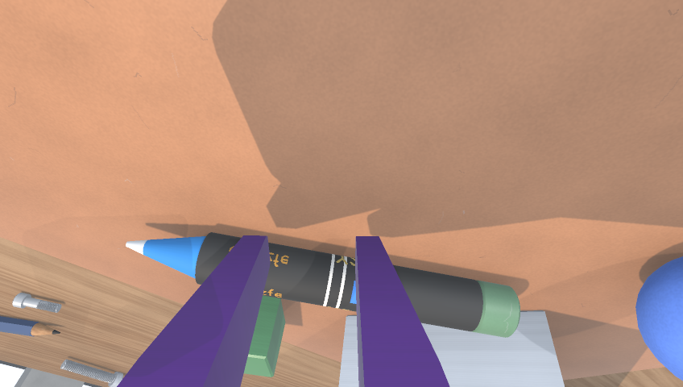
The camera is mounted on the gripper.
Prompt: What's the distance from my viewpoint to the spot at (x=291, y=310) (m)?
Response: about 0.179 m

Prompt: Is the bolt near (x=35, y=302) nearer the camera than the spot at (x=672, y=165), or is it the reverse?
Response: the spot at (x=672, y=165)

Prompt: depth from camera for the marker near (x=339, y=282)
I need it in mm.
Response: about 121 mm

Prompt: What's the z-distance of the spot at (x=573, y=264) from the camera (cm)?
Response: about 12.2 cm

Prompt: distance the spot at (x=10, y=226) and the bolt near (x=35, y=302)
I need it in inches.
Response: about 3.2 in

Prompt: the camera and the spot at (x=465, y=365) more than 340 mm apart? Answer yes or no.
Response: no

